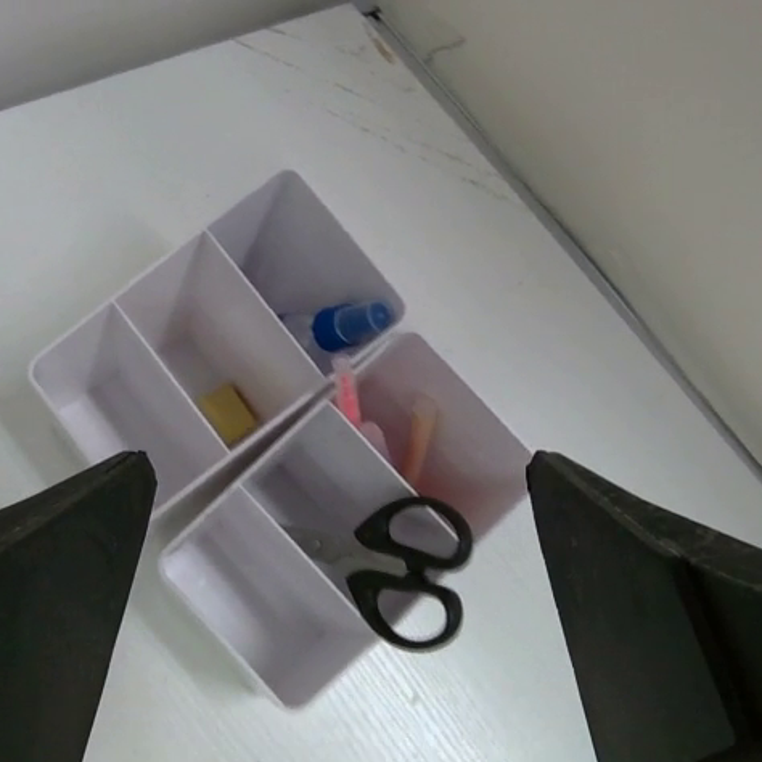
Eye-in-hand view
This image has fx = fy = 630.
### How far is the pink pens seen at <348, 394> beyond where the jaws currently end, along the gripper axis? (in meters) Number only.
0.100

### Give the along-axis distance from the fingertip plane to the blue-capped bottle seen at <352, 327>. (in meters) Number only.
0.131

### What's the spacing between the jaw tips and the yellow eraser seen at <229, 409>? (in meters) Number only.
0.241

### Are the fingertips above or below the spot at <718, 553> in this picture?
above

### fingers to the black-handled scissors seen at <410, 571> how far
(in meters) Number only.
0.141

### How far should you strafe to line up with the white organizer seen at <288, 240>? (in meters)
0.033 to the left

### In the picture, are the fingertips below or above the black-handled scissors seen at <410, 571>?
above

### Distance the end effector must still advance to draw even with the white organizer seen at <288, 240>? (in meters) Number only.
0.187

